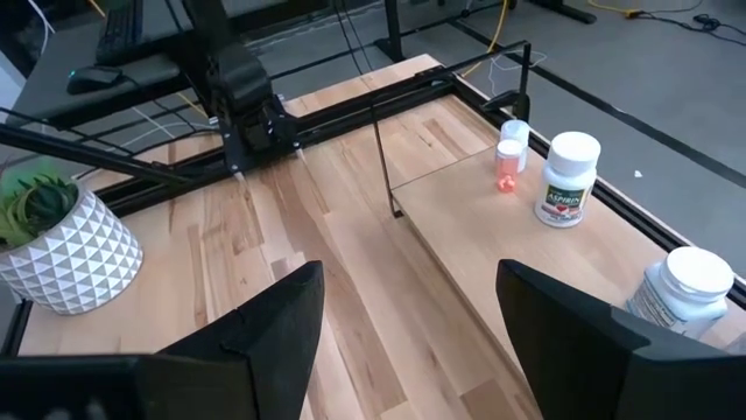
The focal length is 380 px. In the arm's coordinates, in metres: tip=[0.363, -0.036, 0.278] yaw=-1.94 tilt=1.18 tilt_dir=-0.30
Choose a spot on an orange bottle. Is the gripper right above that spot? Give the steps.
Orange bottle: at (508, 163)
Spot straight below the gripper: below the image
Error right in the image ≈ 0.107 m
Error up in the image ≈ 0.290 m
Image right, in the arm's axes = (cos(yaw), sin(yaw)) = (cos(-1.94), sin(-1.94)) = (-0.361, -0.933)
Image up, in the arm's axes = (-sin(yaw), cos(yaw)) = (0.933, -0.361)
Move = error right * image right + error up * image up = 0.107 * (-0.361, -0.933) + 0.290 * (0.933, -0.361) = (0.232, -0.205) m
Target = tip + move = (0.363, -0.036) + (0.232, -0.205) = (0.595, -0.241) m
Distance to move = sqrt(0.232^2 + (-0.205)^2) = 0.310 m
Lined up (within 0.02 m)? 0.310 >= 0.02, so no
